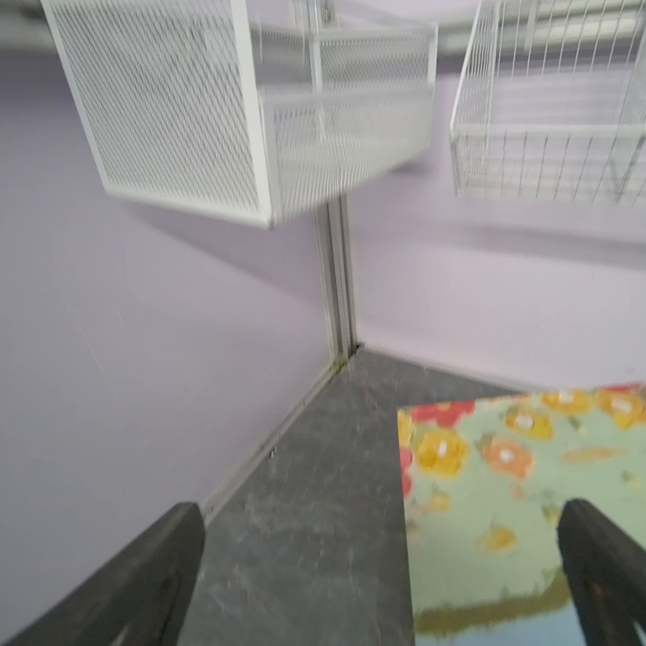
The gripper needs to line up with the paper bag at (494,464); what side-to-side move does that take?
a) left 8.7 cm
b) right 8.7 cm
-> b
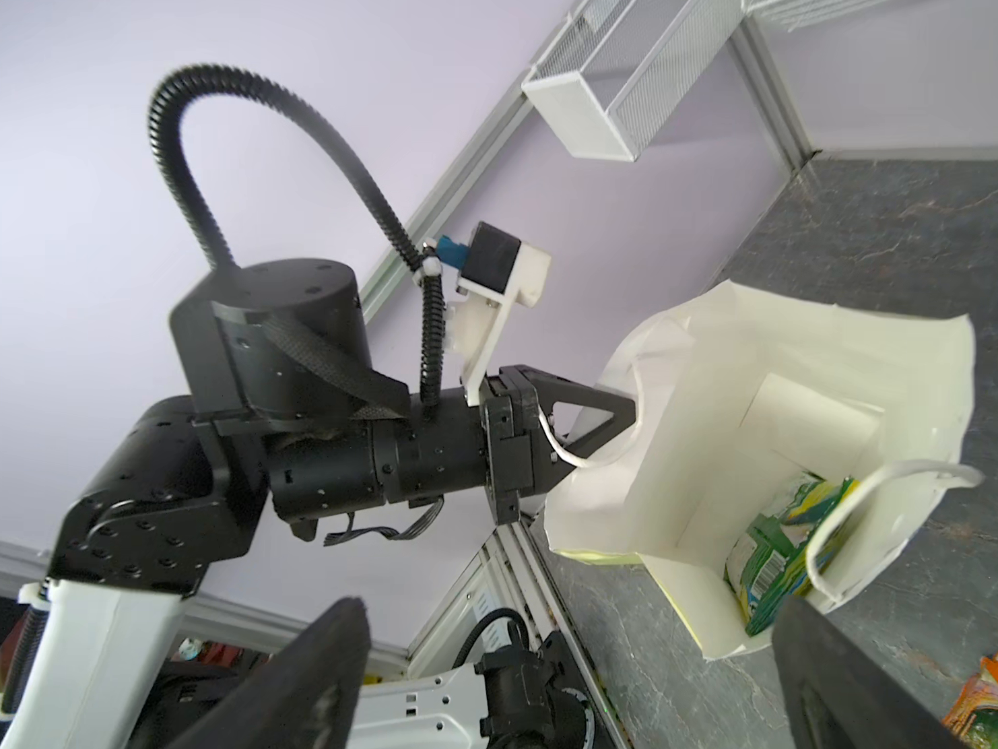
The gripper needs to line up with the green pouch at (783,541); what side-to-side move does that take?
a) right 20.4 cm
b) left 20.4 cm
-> a
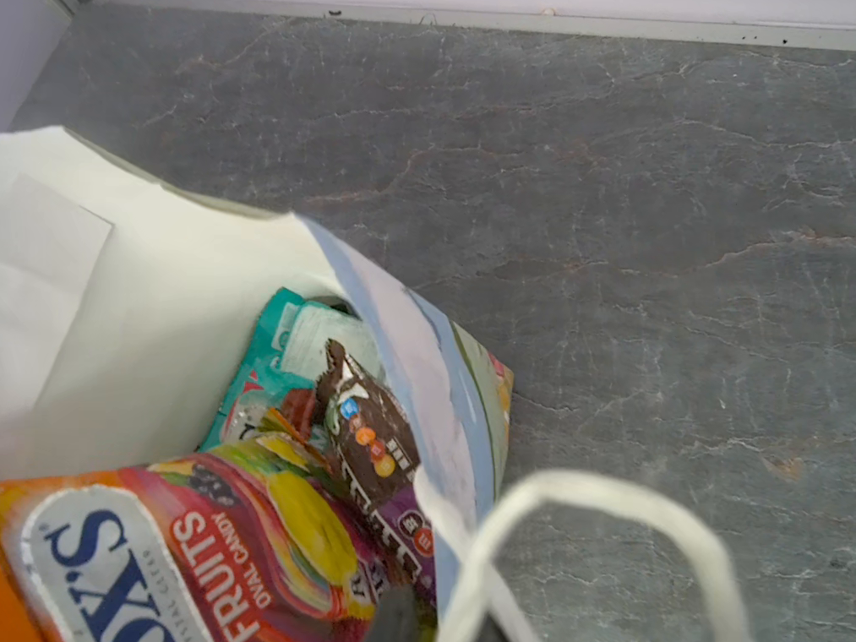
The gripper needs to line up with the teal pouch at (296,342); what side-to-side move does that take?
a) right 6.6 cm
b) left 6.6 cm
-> b
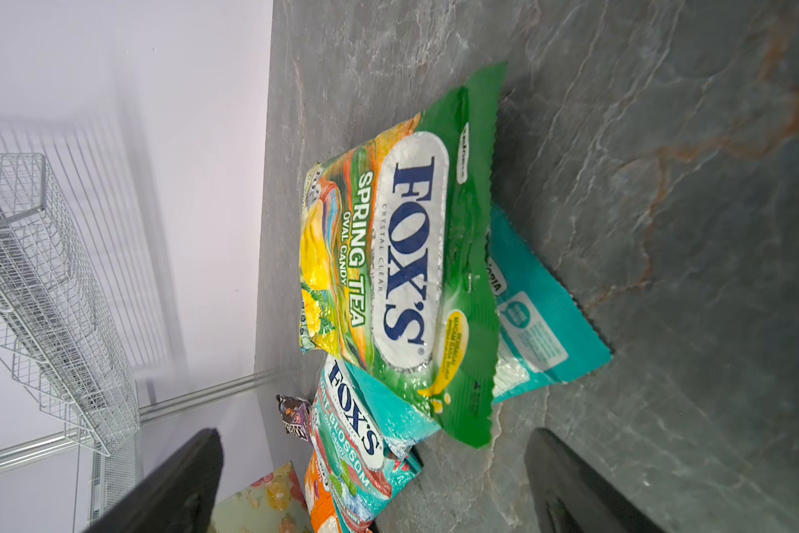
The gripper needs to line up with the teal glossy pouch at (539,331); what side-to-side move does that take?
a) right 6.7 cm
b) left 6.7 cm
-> a
